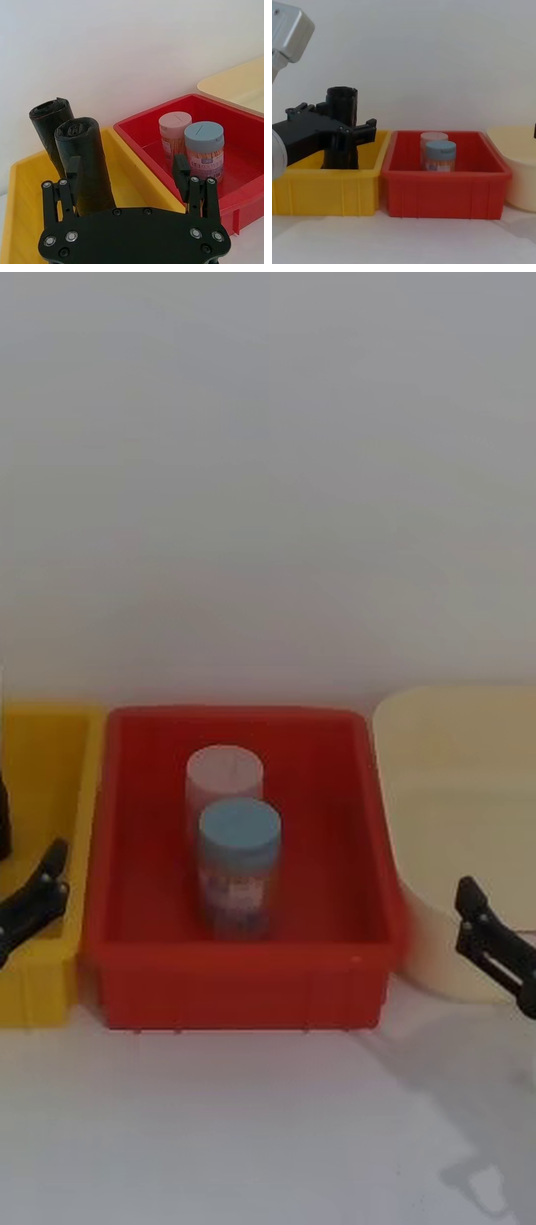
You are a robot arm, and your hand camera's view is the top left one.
closer one (point 106,96, point 48,59): point 48,59
depth to point 203,187 (cm): 15.2
point-to-point distance point 129,172–point 148,197 (cm): 6.3
point 148,197 camera range (cm): 27.6
d(point 199,187, point 52,195) (cm): 10.1
point 199,187 camera range (cm): 15.2
measured distance point 48,59 to point 106,96 (cm): 11.7
